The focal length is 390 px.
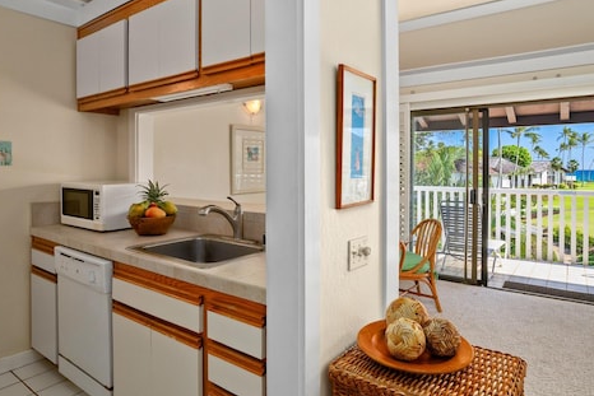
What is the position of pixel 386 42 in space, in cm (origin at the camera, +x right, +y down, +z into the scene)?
(42, -73, 176)

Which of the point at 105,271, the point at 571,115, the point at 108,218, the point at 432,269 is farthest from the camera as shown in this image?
the point at 571,115

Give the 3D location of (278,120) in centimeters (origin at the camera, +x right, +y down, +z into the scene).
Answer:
(-6, -26, 130)

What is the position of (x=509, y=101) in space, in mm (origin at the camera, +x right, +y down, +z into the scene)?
(2370, -1086, 4219)

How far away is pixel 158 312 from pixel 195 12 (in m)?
1.55

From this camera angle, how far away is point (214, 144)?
3086 mm

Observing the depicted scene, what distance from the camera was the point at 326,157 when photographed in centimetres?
141

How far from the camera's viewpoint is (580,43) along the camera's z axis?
3.38 meters

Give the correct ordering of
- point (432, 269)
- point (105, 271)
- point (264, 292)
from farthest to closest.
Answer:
point (432, 269) → point (105, 271) → point (264, 292)

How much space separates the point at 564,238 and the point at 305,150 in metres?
5.58

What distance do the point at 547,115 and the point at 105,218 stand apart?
18.2 feet

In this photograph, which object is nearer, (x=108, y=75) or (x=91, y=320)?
(x=91, y=320)

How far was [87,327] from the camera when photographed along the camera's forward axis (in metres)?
2.24

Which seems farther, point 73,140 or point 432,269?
point 432,269

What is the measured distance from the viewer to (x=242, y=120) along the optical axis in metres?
3.16

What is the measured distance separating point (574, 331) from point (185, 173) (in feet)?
11.6

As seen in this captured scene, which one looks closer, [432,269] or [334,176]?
[334,176]

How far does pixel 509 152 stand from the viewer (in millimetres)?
5550

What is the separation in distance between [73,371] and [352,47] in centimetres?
240

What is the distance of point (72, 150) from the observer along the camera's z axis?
3.05 m

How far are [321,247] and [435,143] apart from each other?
3.98 metres

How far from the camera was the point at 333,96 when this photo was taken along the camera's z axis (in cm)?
143

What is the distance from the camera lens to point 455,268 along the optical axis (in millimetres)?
4899
